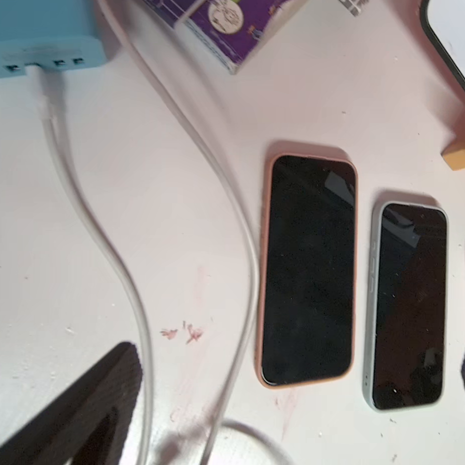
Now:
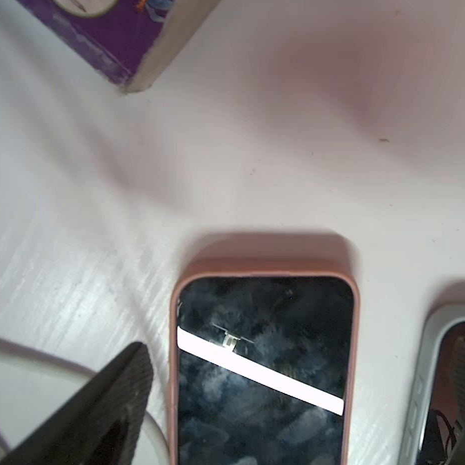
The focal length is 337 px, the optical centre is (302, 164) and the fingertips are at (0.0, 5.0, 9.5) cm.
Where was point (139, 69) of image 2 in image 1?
[246, 57]
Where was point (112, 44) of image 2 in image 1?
[235, 46]
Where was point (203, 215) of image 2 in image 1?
[271, 133]
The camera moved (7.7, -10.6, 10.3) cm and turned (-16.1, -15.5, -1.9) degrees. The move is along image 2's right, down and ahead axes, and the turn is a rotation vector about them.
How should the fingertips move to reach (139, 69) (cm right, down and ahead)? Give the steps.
In image 1: (246, 57)
Lens distortion: small
With the camera's turn undone = (246, 57) rotated by (16.1, 15.5, 1.9) degrees = (343, -61)
Disparity in x = 343 - 139 = 204 px
Pixels from centre = 343 - 302 = 41 px
Depth = (focal length * move right - pixels from centre * move ahead) / disparity = (337 * 7.7 - 41 * 10.3) / 204 = (2594.9 - 422.3) / 204 = 2172.6 / 204 = 10.7 cm
Right of the camera: about -5.1 cm
Down from the camera: about -2.8 cm
From the fingertips = (right, down, depth) - fingertips = (-5.1, -2.8, 10.7) - (0.0, 5.0, 9.5) = (-5.1, -7.8, 1.2) cm
Is that point where the fingertips would close? no
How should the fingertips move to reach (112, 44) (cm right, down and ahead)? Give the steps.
In image 1: (235, 46)
Lens distortion: small
With the camera's turn undone = (235, 46) rotated by (16.1, 15.5, 1.9) degrees = (331, -74)
Disparity in x = 331 - 112 = 219 px
Pixels from centre = 331 - 302 = 29 px
Depth = (focal length * move right - pixels from centre * move ahead) / disparity = (337 * 7.7 - 29 * 10.3) / 219 = (2594.9 - 298.7) / 219 = 2296.2 / 219 = 10.5 cm
Right of the camera: about -5.9 cm
Down from the camera: about -3.5 cm
From the fingertips = (right, down, depth) - fingertips = (-5.9, -3.5, 10.5) - (0.0, 5.0, 9.5) = (-5.9, -8.5, 1.0) cm
Is that point where the fingertips would close? no
